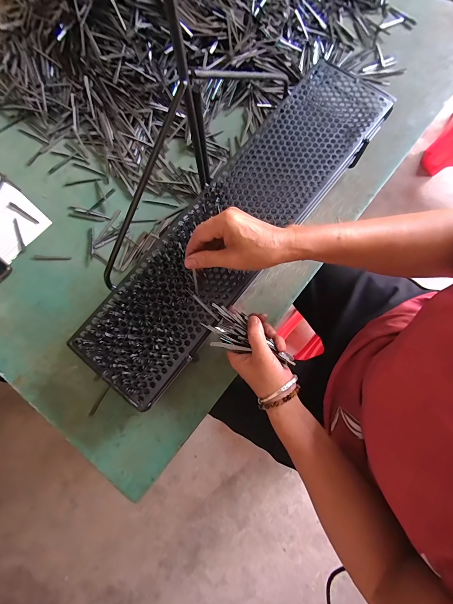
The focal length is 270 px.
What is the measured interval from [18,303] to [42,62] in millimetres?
471

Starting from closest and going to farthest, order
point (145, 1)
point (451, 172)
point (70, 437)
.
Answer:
1. point (70, 437)
2. point (145, 1)
3. point (451, 172)

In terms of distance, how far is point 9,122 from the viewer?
0.527m

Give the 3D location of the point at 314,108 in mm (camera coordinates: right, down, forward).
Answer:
(143, -316, 443)

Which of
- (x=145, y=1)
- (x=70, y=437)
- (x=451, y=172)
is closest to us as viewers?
(x=70, y=437)

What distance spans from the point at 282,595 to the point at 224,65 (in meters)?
1.524

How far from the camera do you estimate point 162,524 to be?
0.970 meters

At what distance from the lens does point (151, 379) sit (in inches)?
14.21

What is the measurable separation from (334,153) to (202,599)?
4.353 feet

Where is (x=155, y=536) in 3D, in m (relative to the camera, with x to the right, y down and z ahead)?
(-0.250, 0.830, 0.961)

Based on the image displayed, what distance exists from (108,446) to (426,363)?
16.97 inches

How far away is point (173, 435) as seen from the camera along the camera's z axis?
16.23 inches

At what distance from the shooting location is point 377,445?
0.261 metres

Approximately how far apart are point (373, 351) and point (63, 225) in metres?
0.545

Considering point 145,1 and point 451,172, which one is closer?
point 145,1

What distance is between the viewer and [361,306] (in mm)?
480

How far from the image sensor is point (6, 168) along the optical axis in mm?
508

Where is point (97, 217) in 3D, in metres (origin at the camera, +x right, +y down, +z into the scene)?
(-0.229, -0.151, 0.485)

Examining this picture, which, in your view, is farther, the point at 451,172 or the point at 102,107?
the point at 451,172

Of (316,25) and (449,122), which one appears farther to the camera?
(449,122)

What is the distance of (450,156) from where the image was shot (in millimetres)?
1105

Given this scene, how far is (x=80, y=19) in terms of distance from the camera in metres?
0.489

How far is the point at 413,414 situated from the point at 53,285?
0.532 metres
